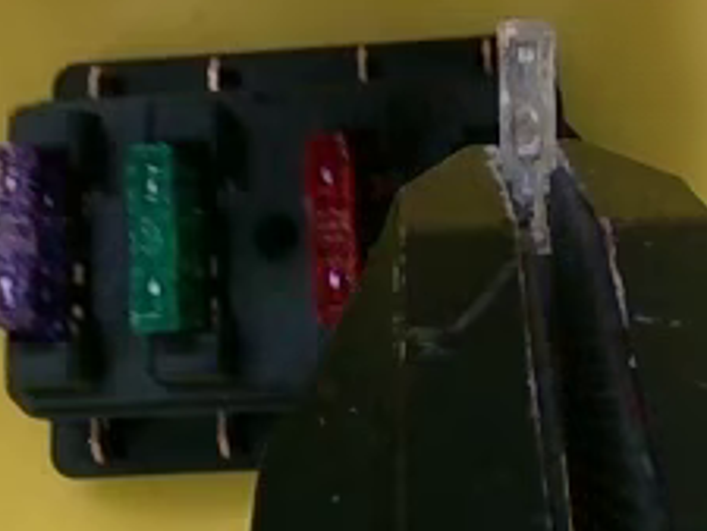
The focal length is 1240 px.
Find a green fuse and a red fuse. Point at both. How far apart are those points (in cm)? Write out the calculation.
Green fuse: at (161, 193), depth ≈ 12.6 cm
Red fuse: at (331, 161), depth ≈ 12.6 cm
Gap in the image plane ≈ 1.8 cm
Depth gap = 12.6 - 12.6 = 0.0 cm
Total distance = √(gap in the image plane² + depth gap²) = √(1.8² + 0.0²) = 1.8 cm
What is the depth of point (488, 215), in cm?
8.3
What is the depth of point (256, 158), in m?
0.133
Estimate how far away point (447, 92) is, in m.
0.136
